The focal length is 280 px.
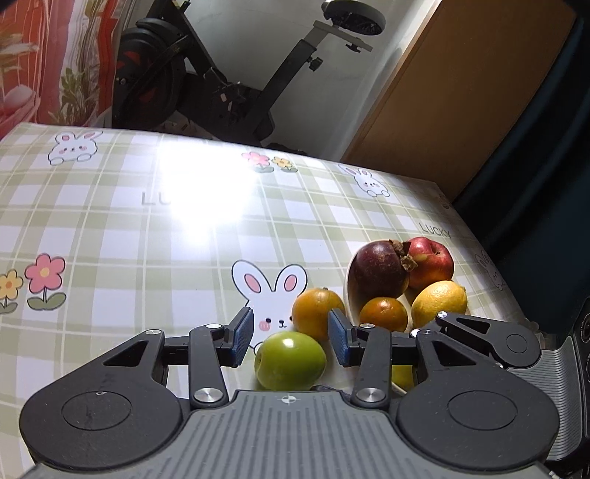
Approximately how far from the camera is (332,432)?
48 millimetres

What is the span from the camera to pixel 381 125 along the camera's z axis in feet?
1.84

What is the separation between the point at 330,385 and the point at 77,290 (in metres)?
0.21

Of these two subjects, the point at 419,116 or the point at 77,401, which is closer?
the point at 77,401

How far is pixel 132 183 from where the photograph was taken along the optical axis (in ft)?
0.84

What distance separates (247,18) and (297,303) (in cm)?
123.4

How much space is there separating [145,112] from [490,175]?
1208 millimetres

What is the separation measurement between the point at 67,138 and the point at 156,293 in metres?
0.27

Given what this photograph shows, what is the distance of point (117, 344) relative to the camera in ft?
0.52

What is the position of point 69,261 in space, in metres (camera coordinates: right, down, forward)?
(-0.183, 0.010, 0.176)

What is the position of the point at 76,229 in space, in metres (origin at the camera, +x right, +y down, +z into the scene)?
(-0.194, -0.018, 0.196)

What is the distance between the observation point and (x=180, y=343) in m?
0.09

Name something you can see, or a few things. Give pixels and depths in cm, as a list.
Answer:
- table [148,228]: 23.0 cm
- lemon [439,302]: 23.3 cm
- apple [430,262]: 26.9 cm
- green fruit [290,360]: 16.2 cm
- mangosteen [382,268]: 23.8 cm

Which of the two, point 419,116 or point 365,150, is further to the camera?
point 365,150

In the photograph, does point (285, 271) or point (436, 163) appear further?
point (436, 163)

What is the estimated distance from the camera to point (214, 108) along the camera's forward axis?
89.7 cm

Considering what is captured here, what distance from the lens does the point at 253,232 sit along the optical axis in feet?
0.91

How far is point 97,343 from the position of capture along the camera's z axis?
0.15 meters
